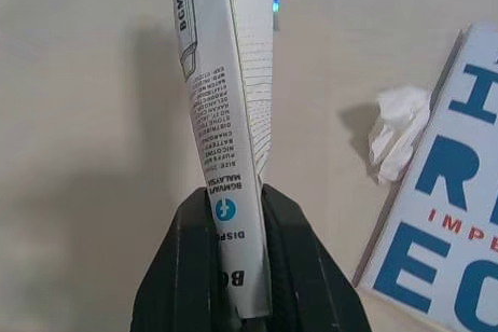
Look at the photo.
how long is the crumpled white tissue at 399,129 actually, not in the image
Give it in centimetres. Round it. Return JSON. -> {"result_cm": 5}
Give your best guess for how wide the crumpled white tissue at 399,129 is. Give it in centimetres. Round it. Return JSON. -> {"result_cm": 3}
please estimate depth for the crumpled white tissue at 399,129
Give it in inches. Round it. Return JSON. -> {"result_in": 9}
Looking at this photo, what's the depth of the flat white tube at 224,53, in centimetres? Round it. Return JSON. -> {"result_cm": 9}
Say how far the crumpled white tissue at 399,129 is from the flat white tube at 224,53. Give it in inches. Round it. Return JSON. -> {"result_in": 7}
